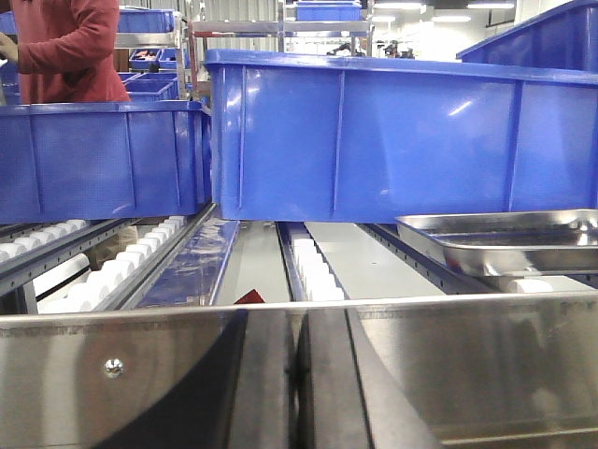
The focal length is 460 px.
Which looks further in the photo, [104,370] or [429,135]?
[429,135]

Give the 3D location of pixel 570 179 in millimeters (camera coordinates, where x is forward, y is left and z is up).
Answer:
(518, -315, 28)

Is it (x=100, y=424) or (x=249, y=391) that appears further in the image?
(x=100, y=424)

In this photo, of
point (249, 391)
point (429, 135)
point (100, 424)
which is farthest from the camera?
point (429, 135)

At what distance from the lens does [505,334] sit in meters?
0.218

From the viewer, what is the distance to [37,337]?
0.202 metres

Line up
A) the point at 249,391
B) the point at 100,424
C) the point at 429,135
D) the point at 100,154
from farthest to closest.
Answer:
1. the point at 100,154
2. the point at 429,135
3. the point at 100,424
4. the point at 249,391

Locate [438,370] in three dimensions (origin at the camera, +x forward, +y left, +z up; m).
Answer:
(0.211, -0.069, -0.076)

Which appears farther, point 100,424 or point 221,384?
point 100,424

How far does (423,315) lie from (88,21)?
1.109 metres

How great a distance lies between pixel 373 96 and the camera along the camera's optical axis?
1.564 feet

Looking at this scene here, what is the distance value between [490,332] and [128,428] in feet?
0.635

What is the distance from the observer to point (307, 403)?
0.243 ft

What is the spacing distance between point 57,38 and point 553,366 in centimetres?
114.4

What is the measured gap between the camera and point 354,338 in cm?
9.1

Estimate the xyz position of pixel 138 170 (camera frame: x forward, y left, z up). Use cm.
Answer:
(69.2, 22.3, 5.0)

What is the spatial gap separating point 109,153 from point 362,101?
1.308 ft

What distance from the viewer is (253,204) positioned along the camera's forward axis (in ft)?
1.608

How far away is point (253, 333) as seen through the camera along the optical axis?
0.297ft

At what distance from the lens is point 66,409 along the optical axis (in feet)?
0.657

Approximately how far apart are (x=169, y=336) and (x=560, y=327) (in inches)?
7.22

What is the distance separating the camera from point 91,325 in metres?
0.201

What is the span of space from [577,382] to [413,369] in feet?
0.269
